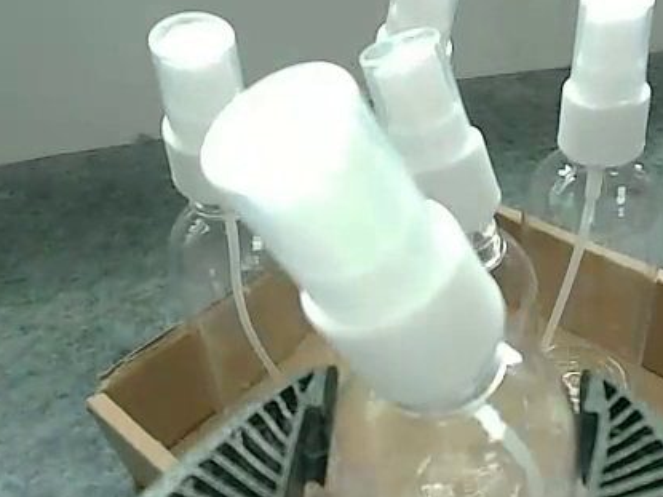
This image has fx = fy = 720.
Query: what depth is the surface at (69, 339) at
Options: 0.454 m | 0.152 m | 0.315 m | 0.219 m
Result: 0.315 m
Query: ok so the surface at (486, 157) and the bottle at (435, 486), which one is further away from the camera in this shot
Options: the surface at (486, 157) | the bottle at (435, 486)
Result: the surface at (486, 157)
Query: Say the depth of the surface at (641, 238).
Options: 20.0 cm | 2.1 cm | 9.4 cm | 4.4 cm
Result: 20.0 cm
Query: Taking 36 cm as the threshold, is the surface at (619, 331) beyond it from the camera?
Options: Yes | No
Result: No
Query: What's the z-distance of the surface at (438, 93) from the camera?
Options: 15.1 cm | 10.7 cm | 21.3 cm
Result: 15.1 cm
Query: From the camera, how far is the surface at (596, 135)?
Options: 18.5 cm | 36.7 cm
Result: 18.5 cm
